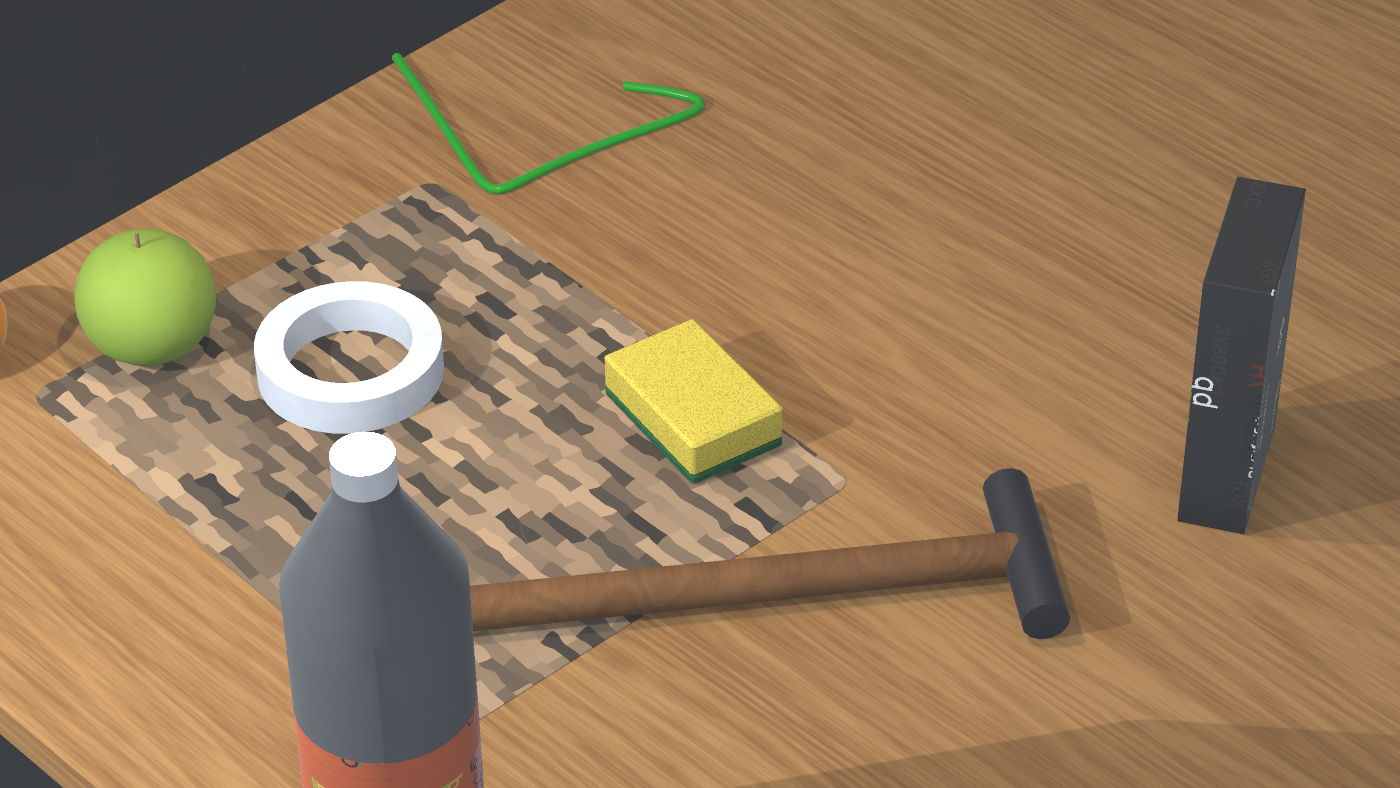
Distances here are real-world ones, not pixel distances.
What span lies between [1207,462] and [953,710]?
210mm

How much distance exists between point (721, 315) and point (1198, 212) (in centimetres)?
31.3

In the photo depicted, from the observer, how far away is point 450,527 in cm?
203.6

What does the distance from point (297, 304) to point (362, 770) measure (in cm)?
51.6

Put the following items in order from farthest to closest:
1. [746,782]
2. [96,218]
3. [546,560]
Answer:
[96,218] → [546,560] → [746,782]

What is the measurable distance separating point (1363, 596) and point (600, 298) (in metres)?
0.501

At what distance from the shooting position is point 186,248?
6.953 feet

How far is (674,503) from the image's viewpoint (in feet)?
6.724

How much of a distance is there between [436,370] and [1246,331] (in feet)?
1.588

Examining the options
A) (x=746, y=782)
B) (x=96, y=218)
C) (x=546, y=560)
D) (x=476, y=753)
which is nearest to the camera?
(x=476, y=753)

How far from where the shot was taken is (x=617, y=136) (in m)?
2.301

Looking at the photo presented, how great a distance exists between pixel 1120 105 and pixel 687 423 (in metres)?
0.442

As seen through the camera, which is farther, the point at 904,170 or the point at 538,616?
the point at 904,170

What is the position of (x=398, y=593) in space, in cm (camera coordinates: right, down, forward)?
(-13.7, 9.1, 163.6)

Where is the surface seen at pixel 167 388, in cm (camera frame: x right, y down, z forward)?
(-31.4, -0.3, 212.8)

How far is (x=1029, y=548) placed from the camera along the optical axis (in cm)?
198.1

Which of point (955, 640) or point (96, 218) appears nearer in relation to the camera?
point (955, 640)

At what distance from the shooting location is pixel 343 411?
2.085m

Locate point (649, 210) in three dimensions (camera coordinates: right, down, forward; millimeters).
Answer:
(-32, -115, 2253)

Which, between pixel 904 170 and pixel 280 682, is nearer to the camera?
pixel 280 682

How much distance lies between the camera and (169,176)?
3.373 metres

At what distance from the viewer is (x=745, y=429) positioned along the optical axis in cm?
205.8

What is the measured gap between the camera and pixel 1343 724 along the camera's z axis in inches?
75.44
